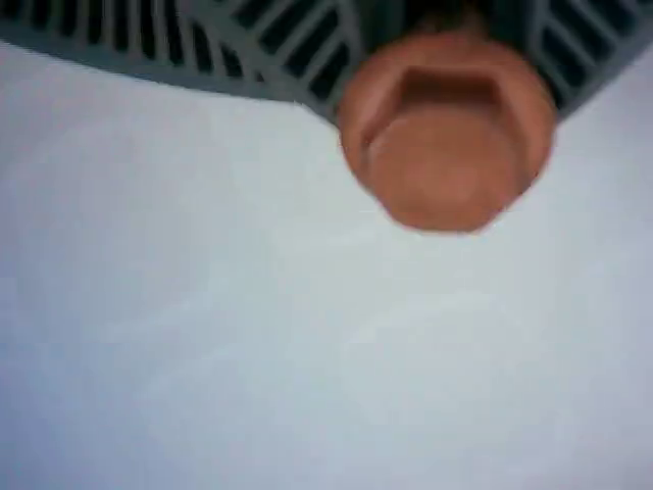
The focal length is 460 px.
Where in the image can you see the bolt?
(446, 133)

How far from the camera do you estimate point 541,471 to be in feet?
0.67

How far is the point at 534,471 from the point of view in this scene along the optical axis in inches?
7.99
